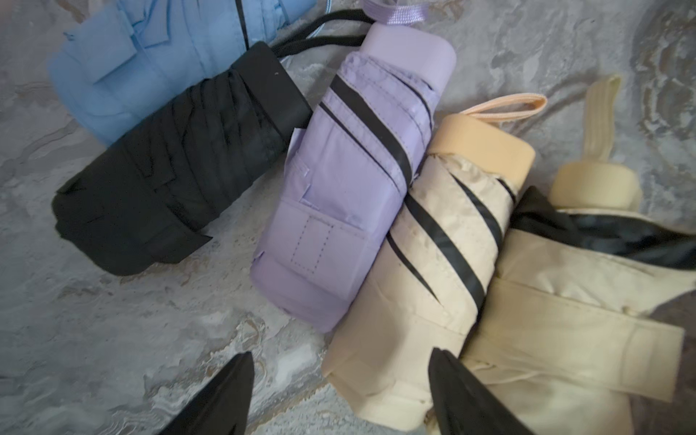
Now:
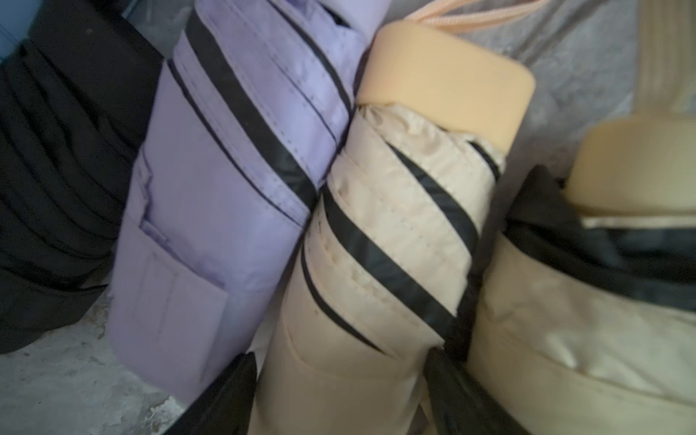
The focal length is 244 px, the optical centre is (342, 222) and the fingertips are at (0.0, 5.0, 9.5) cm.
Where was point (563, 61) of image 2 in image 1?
[545, 132]
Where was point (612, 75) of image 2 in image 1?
[574, 145]
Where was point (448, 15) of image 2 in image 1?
[484, 112]
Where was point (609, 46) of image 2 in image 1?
[571, 129]
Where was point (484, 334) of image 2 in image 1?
[498, 287]
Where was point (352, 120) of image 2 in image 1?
[427, 158]
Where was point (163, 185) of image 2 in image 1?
[319, 175]
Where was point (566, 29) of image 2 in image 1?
[547, 115]
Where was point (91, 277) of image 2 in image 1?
[205, 226]
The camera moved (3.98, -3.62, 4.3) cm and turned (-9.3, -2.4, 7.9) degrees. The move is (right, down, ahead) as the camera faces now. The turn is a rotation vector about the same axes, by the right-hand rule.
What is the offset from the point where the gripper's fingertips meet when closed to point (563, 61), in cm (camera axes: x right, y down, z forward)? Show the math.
Same point in image 1: (545, 132)
Lens distortion: small
With the camera's turn undone = (545, 132) rotated by (9.3, 2.4, -7.9) degrees = (563, 47)
Parallax in y = 47 − 61 = -14 px
Pixels from centre = 47 − 222 = -175 px
Depth = (focal length × move down − pixels from centre × move ahead) / parallax = (244 × (-3.62) − (-175) × 4.3) / (-14) = (-883.28 − (-752.5)) / (-14) = -130.78 / (-14) = 9.3 cm
Right of the camera ≈ 8.4 cm
Down from the camera ≈ -5.8 cm
From the fingertips = (right, down, depth) − fingertips = (8.4, -5.8, 9.3) − (0.0, 5.0, 9.5) = (8.4, -10.8, -0.2) cm
Between the fingers? no
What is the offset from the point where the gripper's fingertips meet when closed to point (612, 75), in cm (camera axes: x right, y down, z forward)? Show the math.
Same point in image 1: (574, 145)
Lens distortion: small, but non-square pixels can throw off triangulation
Depth by eye ≈ 8.8 cm
Right of the camera ≈ 9.8 cm
Down from the camera ≈ -5.0 cm
From the fingertips = (right, down, depth) − fingertips = (9.8, -5.0, 8.8) − (0.0, 5.0, 9.5) = (9.8, -10.0, -0.7) cm
Between the fingers? no
